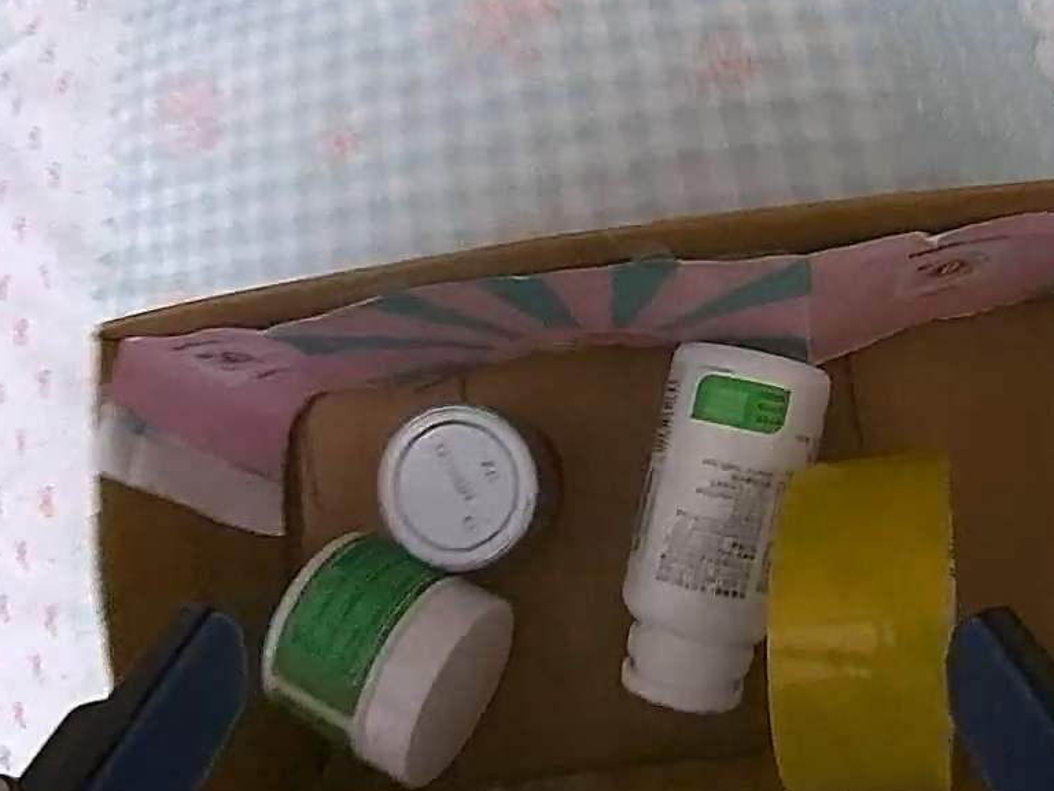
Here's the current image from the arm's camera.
Which half of the photo should I crop off to remove the yellow tape roll, left or right?
right
Does the white bottle seen at <711, 525> lie within pixel columns width / 2 to width?
yes
If the white lid were in the middle of the frame, which direction, right or left, would the camera turn to put the yellow tape roll there instead?
right
If the white bottle seen at <711, 525> and the green-labelled white jar traded places in a tray, with the green-labelled white jar moving to where the white bottle seen at <711, 525> is, which way in the image would the green-labelled white jar move, right or left?
right
If someone denied that the yellow tape roll is nearer the camera than the white lid, would they be right or wrong?
wrong
